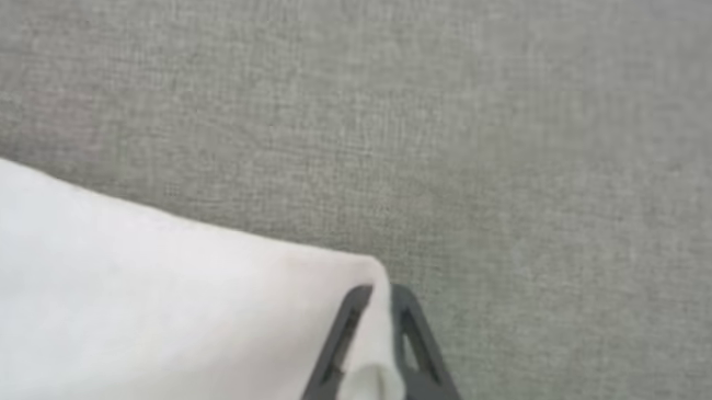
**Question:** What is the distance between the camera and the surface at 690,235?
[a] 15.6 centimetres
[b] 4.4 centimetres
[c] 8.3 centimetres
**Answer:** a

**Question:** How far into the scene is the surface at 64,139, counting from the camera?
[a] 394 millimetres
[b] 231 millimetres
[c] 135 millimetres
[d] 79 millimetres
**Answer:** c

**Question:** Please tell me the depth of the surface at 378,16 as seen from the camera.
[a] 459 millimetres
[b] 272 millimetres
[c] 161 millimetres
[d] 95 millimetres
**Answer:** c

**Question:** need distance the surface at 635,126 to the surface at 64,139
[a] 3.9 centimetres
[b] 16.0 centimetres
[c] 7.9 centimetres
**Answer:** b

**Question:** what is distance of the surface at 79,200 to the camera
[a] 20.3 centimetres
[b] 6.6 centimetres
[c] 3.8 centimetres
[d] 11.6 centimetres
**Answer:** d

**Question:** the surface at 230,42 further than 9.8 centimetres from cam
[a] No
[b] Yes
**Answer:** b

